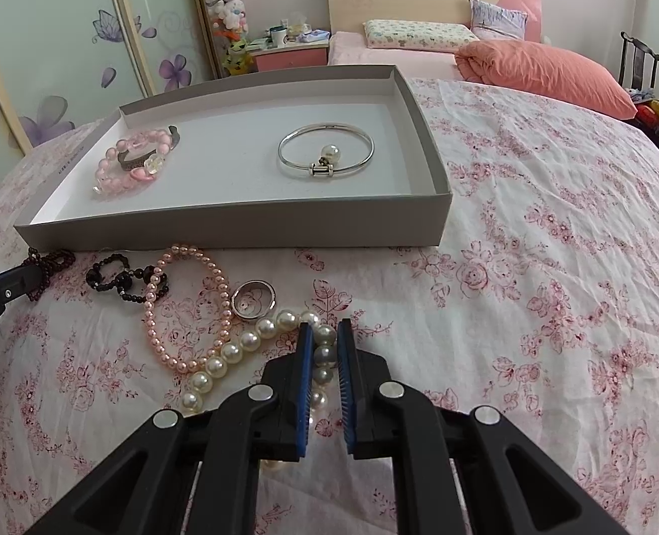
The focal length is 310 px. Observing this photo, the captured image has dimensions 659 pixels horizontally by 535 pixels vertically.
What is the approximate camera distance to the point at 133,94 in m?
1.13

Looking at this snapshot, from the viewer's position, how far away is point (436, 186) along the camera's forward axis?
0.15 meters

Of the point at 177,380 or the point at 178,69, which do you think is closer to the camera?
the point at 177,380

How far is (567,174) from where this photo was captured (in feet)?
0.63

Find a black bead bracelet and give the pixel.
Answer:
[125, 277]

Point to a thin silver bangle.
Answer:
(326, 151)

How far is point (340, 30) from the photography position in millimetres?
1594

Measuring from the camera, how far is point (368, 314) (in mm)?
138

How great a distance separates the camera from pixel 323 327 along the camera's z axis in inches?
5.19

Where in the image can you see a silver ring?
(253, 299)

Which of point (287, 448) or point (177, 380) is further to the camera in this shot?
point (177, 380)

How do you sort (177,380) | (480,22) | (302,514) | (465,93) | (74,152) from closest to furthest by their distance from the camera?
(302,514) → (177,380) → (74,152) → (465,93) → (480,22)

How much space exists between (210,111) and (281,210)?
0.752 feet

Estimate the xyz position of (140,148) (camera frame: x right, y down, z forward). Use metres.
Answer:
(-0.179, -0.111, 0.239)

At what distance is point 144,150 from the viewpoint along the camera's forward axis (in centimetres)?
23.7

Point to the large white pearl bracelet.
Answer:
[246,343]

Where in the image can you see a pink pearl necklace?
(185, 304)

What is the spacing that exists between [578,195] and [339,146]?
0.632ft

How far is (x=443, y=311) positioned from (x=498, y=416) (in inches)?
2.97

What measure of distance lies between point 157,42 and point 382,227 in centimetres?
184.3

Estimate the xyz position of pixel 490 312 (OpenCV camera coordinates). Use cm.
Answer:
(7.6, 2.2, 13.2)

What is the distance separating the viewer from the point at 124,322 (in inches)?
5.58
